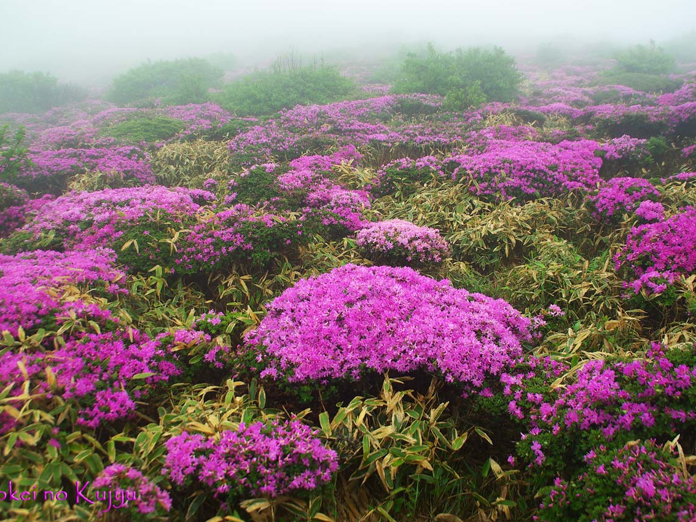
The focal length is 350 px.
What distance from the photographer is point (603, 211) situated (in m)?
5.94

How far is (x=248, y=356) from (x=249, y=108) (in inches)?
555

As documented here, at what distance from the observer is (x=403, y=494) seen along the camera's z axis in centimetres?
247

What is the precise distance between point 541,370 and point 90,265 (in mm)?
5056

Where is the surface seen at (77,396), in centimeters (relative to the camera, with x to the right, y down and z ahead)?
(-197, 99, 247)

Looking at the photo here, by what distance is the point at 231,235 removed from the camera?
4868mm

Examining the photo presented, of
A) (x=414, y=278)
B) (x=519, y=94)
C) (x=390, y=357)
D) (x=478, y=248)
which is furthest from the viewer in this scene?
(x=519, y=94)

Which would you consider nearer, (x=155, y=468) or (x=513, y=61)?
(x=155, y=468)

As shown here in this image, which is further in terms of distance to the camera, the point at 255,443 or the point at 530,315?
the point at 530,315

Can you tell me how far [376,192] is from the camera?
7.68 m

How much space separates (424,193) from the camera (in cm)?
702

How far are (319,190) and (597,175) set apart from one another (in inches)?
224

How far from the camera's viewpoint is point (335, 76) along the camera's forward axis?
1769cm

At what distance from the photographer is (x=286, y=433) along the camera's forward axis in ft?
7.53

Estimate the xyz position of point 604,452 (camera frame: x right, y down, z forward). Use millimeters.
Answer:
(1515, 1138, 2114)

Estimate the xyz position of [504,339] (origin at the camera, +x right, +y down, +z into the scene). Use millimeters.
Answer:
(1421, 720, 3227)

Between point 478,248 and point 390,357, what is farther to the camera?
point 478,248

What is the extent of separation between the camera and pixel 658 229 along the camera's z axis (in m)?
4.58

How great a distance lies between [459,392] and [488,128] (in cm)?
957

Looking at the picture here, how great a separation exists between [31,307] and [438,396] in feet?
12.3

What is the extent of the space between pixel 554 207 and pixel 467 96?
9128 millimetres

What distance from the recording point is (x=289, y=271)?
16.3ft

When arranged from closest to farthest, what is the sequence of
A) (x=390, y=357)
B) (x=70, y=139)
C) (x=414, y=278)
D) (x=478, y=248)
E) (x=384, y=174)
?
(x=390, y=357) → (x=414, y=278) → (x=478, y=248) → (x=384, y=174) → (x=70, y=139)
